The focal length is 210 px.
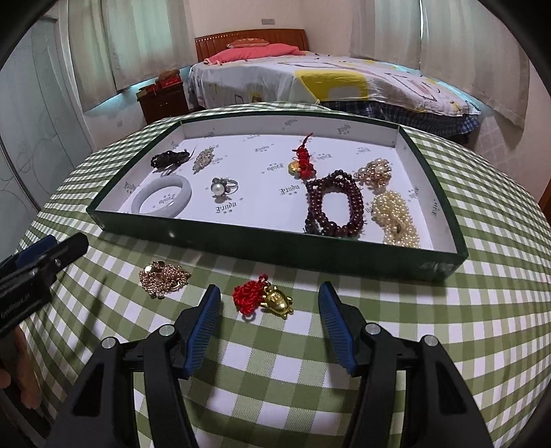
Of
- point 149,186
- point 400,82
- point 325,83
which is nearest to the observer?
point 149,186

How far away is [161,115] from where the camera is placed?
1623 millimetres

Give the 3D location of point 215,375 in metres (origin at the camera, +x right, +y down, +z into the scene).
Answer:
(-0.032, 0.082, 0.090)

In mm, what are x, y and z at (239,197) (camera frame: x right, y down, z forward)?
(-32, -23, 185)

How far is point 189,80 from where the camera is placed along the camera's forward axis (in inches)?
66.71

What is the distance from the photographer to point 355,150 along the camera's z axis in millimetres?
234

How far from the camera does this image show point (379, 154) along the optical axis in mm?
229

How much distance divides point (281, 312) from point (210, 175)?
16.2cm

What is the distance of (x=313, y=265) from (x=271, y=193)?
0.083 metres

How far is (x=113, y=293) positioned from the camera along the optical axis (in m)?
0.126

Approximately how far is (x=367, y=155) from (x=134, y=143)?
436 mm

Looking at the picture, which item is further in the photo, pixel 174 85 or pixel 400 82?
pixel 174 85

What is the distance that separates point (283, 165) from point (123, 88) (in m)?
2.316

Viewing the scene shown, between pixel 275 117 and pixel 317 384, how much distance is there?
0.286 metres

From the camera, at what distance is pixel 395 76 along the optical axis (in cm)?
64.2

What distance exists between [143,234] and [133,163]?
0.398 feet

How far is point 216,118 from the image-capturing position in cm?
27.4

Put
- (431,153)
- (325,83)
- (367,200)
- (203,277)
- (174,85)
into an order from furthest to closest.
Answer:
1. (174,85)
2. (325,83)
3. (431,153)
4. (367,200)
5. (203,277)

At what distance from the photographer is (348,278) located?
127 mm

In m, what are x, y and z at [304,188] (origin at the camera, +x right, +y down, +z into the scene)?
(0.026, -0.032, 0.188)

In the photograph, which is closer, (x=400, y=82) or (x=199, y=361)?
(x=199, y=361)

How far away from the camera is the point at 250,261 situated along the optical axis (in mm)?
141

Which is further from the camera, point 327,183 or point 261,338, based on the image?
point 327,183
